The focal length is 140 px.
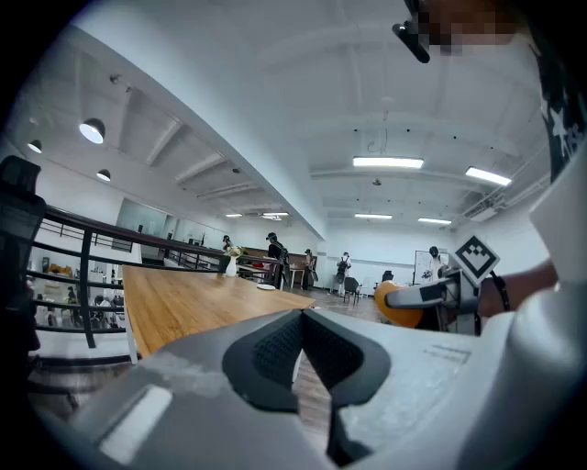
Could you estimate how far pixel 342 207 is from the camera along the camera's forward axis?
489.5 cm

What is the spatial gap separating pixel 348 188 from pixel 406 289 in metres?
4.34

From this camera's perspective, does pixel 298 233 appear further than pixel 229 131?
Yes

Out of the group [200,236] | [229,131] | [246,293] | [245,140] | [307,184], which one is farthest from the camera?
[200,236]

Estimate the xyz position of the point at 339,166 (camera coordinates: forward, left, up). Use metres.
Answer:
(3.249, -1.094, 1.827)

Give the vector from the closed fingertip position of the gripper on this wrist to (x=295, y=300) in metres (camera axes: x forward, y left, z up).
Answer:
(0.793, 0.017, -0.377)

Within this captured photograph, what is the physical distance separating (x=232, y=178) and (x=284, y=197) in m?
3.26

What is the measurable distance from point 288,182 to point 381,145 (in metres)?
2.12

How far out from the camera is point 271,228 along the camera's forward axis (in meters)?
6.54

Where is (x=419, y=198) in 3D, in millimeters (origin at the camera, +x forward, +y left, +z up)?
(3487, -3891, 1246)

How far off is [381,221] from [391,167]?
2923 millimetres

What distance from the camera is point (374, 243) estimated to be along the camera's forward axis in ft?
16.83

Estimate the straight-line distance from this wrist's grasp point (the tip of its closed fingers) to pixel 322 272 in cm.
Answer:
581.1

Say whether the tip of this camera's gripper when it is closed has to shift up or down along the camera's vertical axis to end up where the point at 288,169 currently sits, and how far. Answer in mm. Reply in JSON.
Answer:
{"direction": "up", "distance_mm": 1397}

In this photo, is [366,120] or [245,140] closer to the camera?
[245,140]

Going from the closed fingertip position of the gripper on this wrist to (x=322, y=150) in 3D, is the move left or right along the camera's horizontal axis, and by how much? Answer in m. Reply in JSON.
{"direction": "right", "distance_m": 0.568}

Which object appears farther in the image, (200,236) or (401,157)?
(200,236)

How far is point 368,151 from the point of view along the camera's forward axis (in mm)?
2588

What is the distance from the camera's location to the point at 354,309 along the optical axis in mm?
3286

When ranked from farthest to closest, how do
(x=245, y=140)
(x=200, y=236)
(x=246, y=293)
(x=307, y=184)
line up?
(x=200, y=236) > (x=307, y=184) > (x=245, y=140) > (x=246, y=293)

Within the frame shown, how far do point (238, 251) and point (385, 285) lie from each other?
1.29 meters

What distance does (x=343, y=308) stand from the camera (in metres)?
3.30

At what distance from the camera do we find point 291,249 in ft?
20.49

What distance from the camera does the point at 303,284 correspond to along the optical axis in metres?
5.57

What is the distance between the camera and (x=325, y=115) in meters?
1.99

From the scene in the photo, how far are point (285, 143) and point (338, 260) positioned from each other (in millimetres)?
4590

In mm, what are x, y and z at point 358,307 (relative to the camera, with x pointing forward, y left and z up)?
(3459, -1702, -1959)
